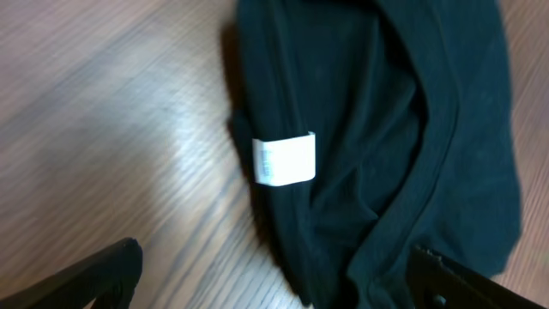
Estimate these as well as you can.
Point column 346, row 182 is at a depth of 6.8 inches.
As for point column 45, row 235 and point column 210, row 278, the farther away is point column 210, row 278.
Comparing point column 68, row 21 and point column 383, row 281, the smaller distance from the camera belongs to point column 68, row 21.
Point column 196, row 200 has a depth from the camera of 6.8 inches.
Point column 163, row 81 has a depth from the camera of 6.5 inches.
